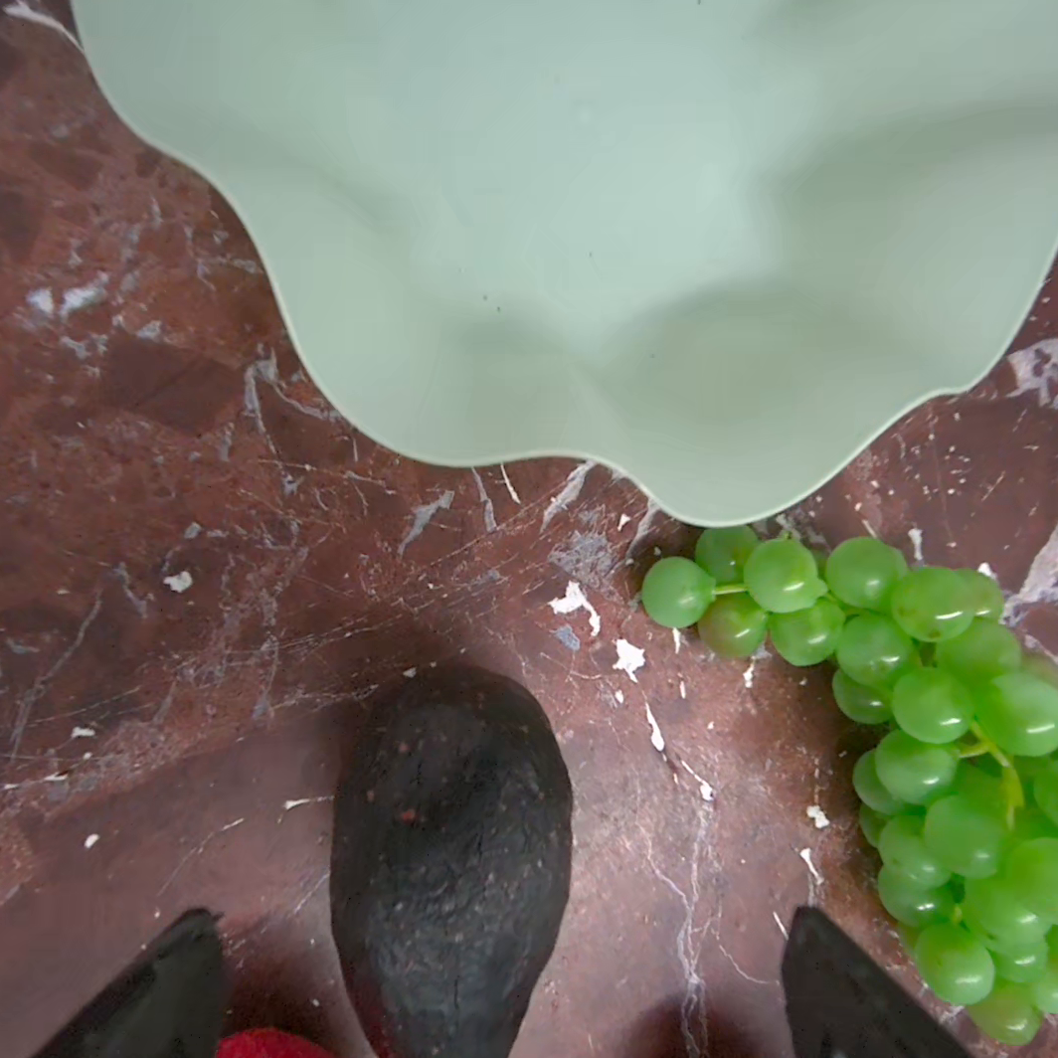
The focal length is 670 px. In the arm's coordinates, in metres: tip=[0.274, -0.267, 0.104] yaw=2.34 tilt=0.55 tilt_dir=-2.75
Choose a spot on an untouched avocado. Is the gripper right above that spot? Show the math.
Untouched avocado: at (447, 879)
Going straight down, the gripper lands at: (449, 847)
Gap right in the picture ≈ -0.001 m
Gap up in the picture ≈ -0.006 m
Picture right, in the arm's axes = (cos(yaw), sin(yaw)) = (cos(2.34), sin(2.34)) = (-0.696, 0.718)
Picture up, in the arm's axes = (-sin(yaw), cos(yaw)) = (-0.718, -0.696)
Move = gap right · picture right + gap up · picture up = -0.001 · (-0.696, 0.718) + (-0.006) · (-0.718, -0.696) = (0.005, 0.003) m
Goal = tip + move = (0.274, -0.267) + (0.005, 0.003) = (0.279, -0.264) m
Length of the move = √(0.005² + 0.003²) = 0.006 m
Lined up (within 0.02 m)? 0.006 < 0.02, so yes
